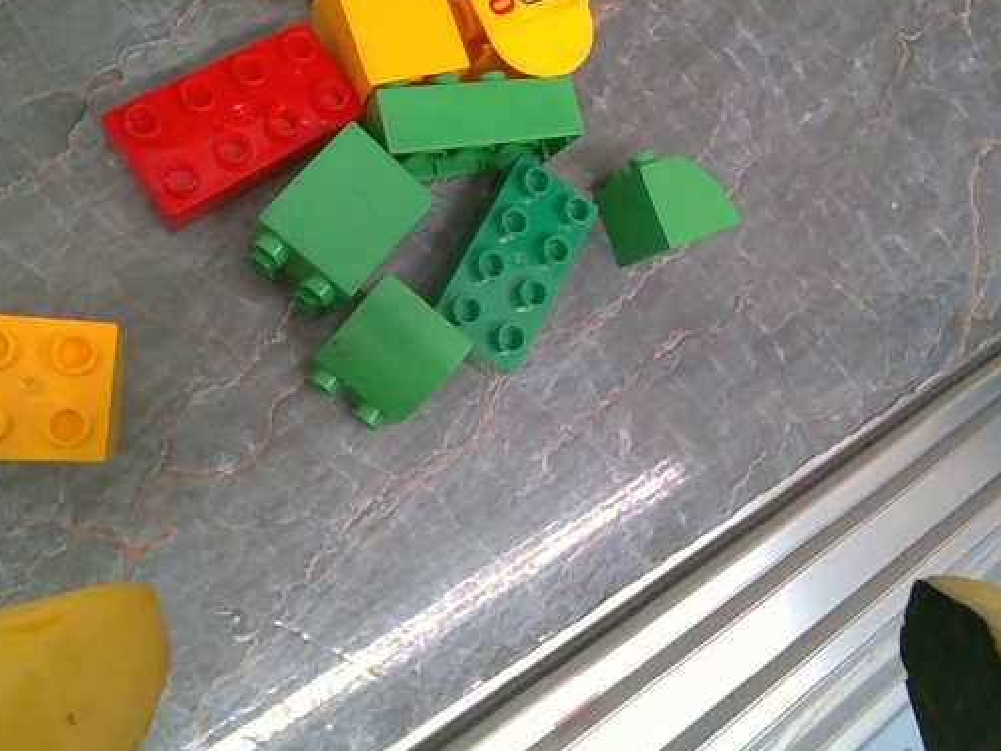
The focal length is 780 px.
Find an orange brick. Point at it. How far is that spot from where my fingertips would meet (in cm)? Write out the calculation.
Where the fingertips would meet: at (526, 619), depth ≈ 9.4 cm
Orange brick: at (34, 382), depth ≈ 17.1 cm
Forward = object depth - fingertip depth = 17.1 - 9.4 = 7.7 cm
Right of the fingertips ≈ -10.7 cm
Down from the fingertips ≈ -2.3 cm
Straight-line distance = sqrt(forward^2 + right^2 + down^2) = sqrt(7.7^2 + (-10.7)^2 + (-2.3)^2) = 13.4 cm
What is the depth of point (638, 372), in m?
0.28
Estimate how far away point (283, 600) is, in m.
0.22
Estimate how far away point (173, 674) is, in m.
0.21
